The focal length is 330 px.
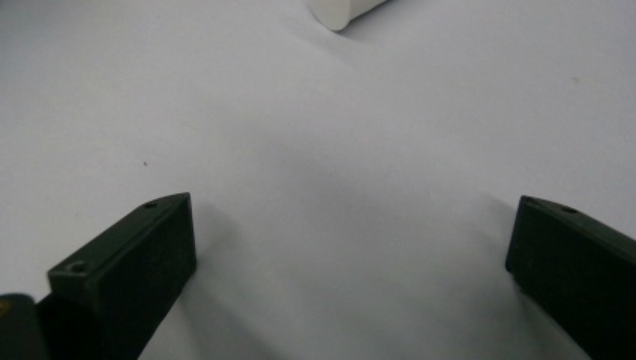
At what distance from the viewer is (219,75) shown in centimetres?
13.1

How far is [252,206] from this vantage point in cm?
10.5

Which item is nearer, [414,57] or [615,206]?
[615,206]

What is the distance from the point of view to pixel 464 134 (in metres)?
0.117

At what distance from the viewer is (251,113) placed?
122mm

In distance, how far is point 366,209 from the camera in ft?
0.341

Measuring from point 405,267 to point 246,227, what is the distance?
5.0cm

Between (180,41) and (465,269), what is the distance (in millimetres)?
141

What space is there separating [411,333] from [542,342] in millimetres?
35

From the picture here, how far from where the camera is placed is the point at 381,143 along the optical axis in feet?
0.378

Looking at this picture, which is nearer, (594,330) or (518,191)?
(594,330)

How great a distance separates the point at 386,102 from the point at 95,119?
0.110 m

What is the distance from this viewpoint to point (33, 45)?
0.140 meters

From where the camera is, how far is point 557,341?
0.276 ft

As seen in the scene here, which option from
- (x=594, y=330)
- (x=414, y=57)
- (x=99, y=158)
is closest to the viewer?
(x=594, y=330)

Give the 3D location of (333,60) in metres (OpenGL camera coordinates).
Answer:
(0.007, 0.049, -0.134)

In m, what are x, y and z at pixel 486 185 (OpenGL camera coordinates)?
(0.056, -0.002, -0.108)

